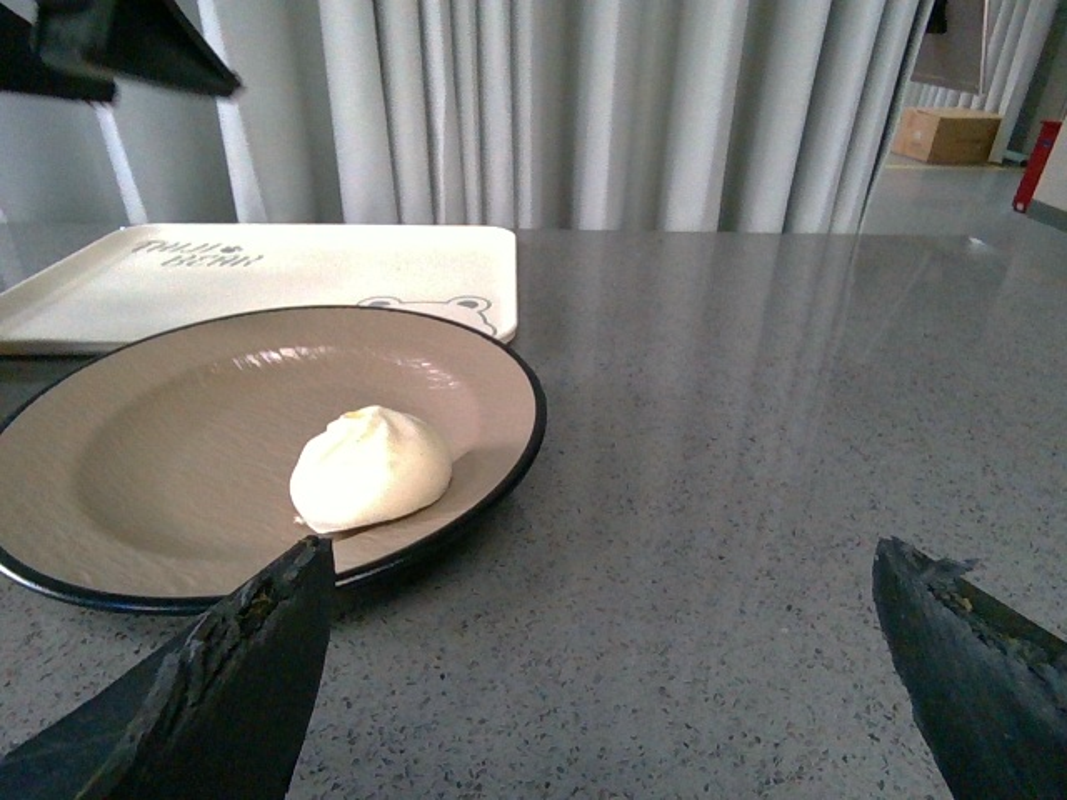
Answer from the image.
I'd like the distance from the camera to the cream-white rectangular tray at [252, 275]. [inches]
Somewhere near 22.3 in.
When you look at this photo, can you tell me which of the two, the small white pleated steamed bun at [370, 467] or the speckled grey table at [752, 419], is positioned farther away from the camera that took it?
The speckled grey table is more distant.
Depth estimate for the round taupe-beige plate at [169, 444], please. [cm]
Close to 30.3 cm.
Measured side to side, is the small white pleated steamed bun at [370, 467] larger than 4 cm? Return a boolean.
True
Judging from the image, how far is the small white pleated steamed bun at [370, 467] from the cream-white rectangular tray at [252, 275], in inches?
My estimate is 15.9 in.
